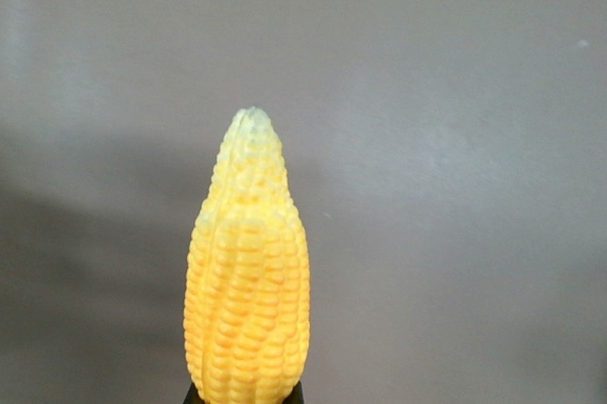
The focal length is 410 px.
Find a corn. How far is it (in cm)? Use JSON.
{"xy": [246, 298], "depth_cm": 12.3}
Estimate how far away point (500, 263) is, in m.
0.350
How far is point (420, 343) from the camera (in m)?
0.374
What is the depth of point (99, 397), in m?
0.417
